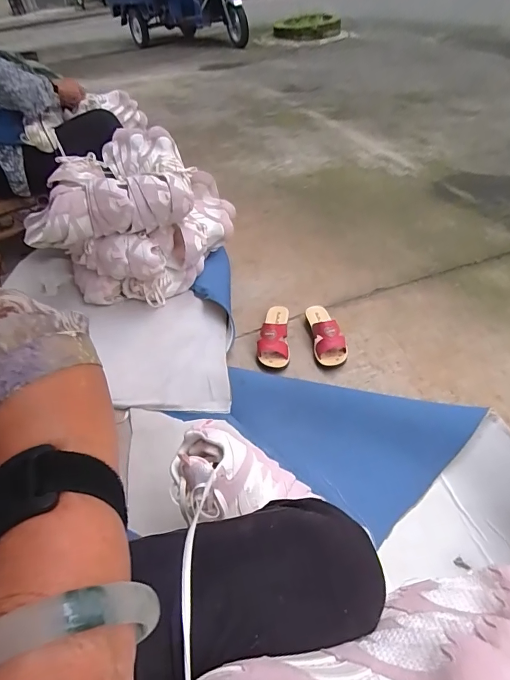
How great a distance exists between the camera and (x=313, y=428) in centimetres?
90.5

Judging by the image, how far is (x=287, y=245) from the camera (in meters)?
1.469

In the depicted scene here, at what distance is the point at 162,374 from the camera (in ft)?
3.417

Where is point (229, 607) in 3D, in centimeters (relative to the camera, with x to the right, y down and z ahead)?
(-1.8, 19.2, 28.6)

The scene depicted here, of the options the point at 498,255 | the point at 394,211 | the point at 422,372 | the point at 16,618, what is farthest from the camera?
the point at 394,211

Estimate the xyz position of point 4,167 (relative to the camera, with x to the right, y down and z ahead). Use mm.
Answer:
(-743, -511, 1184)

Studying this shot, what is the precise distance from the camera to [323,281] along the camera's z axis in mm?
1313

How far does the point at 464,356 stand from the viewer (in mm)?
1046

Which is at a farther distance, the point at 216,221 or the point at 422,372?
the point at 216,221

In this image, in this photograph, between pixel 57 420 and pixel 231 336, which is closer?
pixel 57 420

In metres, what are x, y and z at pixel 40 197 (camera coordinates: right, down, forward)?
(-0.699, -0.463, 1.300)

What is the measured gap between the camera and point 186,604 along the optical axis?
294 mm

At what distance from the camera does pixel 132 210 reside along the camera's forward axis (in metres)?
1.029

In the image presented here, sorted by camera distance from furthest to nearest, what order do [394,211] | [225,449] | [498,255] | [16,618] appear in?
[394,211] → [498,255] → [225,449] → [16,618]

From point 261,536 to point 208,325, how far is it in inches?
33.28

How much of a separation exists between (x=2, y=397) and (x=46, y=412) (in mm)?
29

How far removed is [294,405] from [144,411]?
368mm

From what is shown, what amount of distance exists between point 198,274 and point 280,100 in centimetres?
185.8

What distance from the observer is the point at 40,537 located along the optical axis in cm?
14.8

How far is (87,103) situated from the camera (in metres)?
1.288

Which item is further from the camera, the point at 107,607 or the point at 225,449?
the point at 225,449

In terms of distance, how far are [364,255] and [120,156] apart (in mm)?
853

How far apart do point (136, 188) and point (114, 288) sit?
316mm
